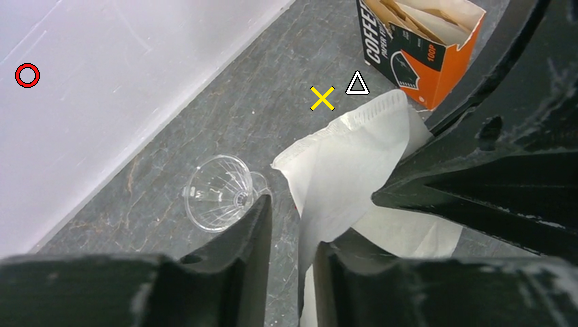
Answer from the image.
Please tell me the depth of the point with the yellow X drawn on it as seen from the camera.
about 470 millimeters
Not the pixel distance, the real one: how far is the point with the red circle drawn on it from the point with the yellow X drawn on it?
about 428 millimeters
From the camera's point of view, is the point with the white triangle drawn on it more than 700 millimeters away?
no
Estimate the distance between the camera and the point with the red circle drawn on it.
about 416 millimeters
